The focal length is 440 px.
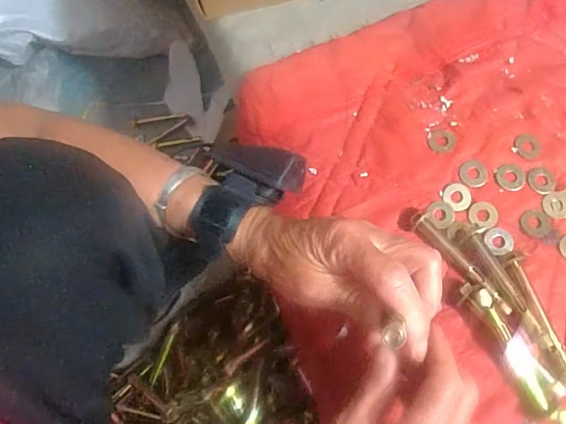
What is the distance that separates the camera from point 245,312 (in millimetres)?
565

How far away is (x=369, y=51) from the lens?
1.387 feet

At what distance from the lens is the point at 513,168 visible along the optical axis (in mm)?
375

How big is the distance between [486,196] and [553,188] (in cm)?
6.0

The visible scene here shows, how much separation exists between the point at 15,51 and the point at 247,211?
80.3 cm

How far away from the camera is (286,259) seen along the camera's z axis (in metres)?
0.27

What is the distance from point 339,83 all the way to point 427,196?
136 mm

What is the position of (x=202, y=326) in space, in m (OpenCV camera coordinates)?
(-0.102, 0.147, 0.572)

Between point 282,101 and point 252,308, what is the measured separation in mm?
274

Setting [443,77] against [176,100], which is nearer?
[443,77]

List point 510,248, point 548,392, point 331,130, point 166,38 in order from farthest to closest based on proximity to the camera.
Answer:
point 166,38 > point 331,130 > point 510,248 > point 548,392

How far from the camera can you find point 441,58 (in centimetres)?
41.0

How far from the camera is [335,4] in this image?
0.46 metres

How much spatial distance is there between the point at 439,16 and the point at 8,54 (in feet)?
2.73

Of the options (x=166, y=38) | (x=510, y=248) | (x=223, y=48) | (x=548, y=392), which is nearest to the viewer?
(x=548, y=392)

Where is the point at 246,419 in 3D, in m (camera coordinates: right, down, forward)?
(-0.040, 0.231, 0.494)

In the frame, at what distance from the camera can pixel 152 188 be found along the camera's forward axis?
1.032ft

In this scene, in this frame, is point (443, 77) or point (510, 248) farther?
point (443, 77)

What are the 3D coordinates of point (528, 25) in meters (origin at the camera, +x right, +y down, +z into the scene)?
(0.237, -0.180, 0.411)

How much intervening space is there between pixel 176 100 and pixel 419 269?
78.2 cm

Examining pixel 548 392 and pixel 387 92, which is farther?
pixel 387 92

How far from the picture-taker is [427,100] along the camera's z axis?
0.41 metres

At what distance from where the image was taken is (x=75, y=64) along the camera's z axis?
3.202 ft
